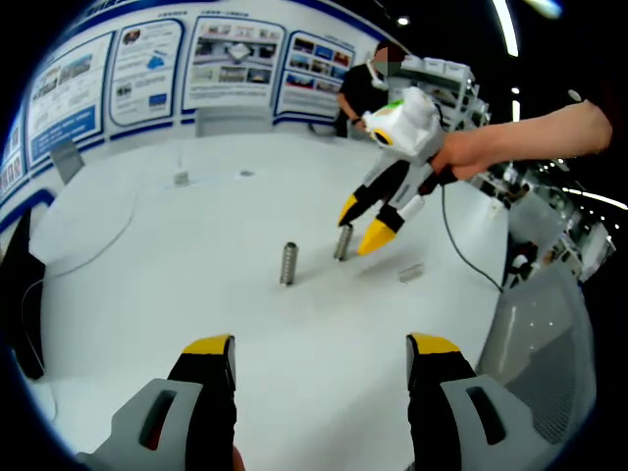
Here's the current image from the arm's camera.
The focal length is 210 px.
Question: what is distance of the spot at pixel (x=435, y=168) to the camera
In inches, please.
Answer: Approximately 8.1 in.

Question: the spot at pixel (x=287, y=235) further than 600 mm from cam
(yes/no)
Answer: no

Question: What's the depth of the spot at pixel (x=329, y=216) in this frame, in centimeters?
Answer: Maybe 39.2 cm.

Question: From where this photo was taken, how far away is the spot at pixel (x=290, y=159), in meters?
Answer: I'd estimate 0.645 m.

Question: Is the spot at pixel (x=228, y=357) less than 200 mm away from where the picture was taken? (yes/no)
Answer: yes

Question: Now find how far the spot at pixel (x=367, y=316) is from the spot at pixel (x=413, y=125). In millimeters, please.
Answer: Around 219 mm.

